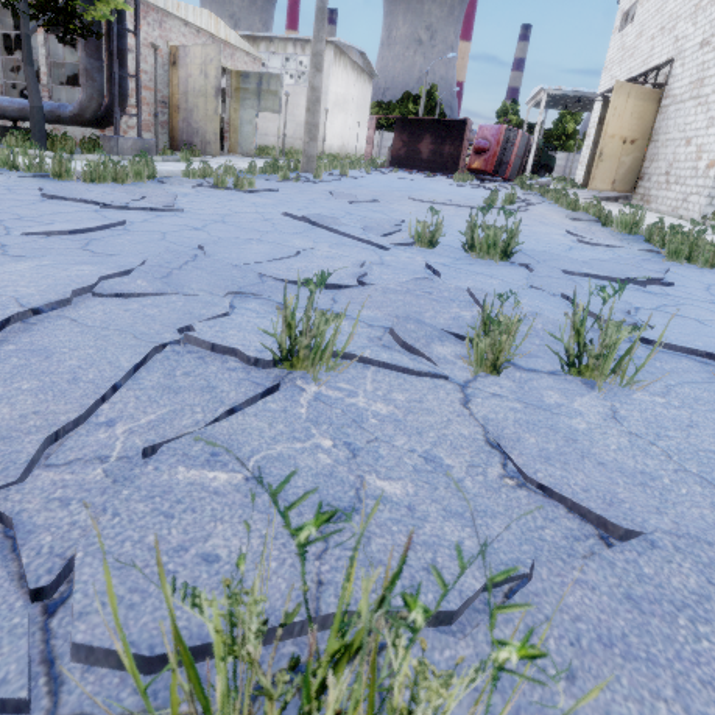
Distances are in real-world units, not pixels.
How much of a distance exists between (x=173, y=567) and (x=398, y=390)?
1.22 m

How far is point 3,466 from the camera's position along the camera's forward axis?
1.26 metres

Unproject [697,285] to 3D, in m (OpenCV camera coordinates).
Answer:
(3.30, -0.72, 4.99)

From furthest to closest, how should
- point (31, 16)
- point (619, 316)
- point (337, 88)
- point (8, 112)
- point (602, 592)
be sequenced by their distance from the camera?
point (337, 88) → point (8, 112) → point (31, 16) → point (619, 316) → point (602, 592)

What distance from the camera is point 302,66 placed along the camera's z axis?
154ft

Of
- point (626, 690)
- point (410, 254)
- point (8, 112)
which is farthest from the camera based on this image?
point (8, 112)

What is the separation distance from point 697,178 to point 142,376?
18.1 metres

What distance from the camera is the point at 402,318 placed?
8.67 feet

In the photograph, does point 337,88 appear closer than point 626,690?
No

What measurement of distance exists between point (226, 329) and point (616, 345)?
1.75 meters

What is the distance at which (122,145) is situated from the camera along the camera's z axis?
12710mm

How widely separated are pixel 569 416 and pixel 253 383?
1231 millimetres

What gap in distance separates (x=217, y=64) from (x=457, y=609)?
65.9 ft

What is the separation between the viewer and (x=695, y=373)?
2661 mm

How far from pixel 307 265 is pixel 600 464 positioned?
2579 millimetres

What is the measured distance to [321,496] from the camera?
129 centimetres

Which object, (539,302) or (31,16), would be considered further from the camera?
(31,16)

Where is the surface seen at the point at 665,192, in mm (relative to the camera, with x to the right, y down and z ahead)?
(10549, -5717, 17229)

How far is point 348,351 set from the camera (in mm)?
2264

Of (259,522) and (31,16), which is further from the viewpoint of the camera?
(31,16)

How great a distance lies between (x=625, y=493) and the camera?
1.53m

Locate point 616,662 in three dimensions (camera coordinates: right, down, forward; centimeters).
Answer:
(46, 55, 97)

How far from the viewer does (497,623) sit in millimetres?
989
